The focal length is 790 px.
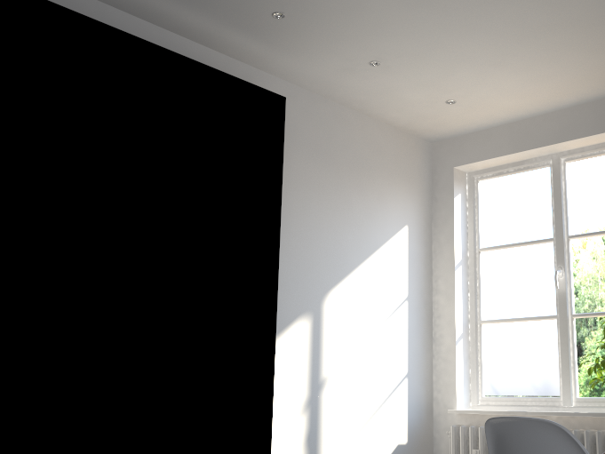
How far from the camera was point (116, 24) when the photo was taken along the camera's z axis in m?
3.62

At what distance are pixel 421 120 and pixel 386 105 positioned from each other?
0.33 meters

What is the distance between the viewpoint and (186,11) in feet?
11.9

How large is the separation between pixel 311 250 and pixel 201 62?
1.16 meters

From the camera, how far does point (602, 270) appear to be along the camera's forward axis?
38.1 ft

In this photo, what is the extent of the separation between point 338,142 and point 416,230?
84 centimetres

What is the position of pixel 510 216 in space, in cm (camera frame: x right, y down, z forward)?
(132, -7, 494)

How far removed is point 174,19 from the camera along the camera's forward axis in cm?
371

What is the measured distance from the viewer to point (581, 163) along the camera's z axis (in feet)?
39.5

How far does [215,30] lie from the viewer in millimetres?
3804

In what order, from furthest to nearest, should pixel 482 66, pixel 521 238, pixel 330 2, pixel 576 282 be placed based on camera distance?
pixel 576 282
pixel 521 238
pixel 482 66
pixel 330 2

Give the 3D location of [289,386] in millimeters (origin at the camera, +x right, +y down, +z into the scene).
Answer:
(-67, 815, 4055)

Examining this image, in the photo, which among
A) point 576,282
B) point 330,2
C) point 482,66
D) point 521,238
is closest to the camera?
point 330,2

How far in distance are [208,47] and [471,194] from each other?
2.08m

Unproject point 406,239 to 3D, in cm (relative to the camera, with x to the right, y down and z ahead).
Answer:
(65, 8, 492)

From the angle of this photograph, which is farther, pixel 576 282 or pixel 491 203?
pixel 576 282

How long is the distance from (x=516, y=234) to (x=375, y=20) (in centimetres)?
189

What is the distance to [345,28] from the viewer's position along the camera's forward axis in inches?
147

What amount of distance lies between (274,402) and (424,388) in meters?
1.25

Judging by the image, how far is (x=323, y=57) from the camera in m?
4.04

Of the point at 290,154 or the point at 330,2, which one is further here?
the point at 290,154

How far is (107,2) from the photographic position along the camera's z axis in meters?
3.58

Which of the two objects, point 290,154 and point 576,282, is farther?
point 576,282
